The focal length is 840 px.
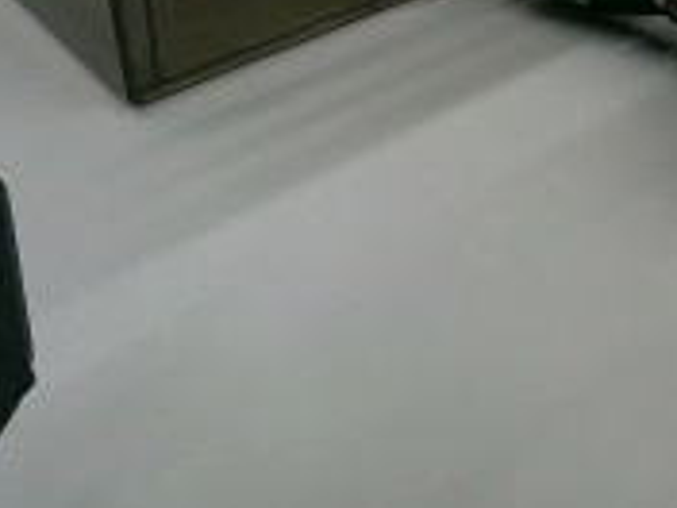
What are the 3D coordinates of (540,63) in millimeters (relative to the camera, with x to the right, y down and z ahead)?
(57, -54, 235)

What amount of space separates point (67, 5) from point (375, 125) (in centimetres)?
8.5

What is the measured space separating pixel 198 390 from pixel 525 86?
0.13 meters

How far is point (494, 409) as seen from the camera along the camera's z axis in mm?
152

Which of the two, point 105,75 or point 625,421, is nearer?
point 625,421

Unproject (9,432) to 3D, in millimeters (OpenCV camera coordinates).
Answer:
(-58, 31, 146)

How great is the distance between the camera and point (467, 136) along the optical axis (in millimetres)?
210

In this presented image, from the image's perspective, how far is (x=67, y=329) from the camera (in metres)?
0.16

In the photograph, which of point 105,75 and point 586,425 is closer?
point 586,425

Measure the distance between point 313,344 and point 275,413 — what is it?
0.057 ft

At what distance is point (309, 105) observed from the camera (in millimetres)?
217

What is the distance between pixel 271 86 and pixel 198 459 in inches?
4.44

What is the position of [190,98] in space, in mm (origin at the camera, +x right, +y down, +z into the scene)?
(-38, -41, 218)

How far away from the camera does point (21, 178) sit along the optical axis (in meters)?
0.19

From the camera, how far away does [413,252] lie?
0.591 ft

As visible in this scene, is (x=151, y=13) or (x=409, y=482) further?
(x=151, y=13)

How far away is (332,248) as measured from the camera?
0.18 m

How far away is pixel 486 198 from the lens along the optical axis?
7.63 inches

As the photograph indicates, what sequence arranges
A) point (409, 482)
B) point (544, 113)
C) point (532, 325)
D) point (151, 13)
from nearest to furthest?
point (409, 482) → point (532, 325) → point (151, 13) → point (544, 113)

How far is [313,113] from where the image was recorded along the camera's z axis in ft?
0.71

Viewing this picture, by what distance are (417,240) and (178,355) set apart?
5.8cm

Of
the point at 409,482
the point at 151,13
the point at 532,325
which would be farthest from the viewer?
the point at 151,13
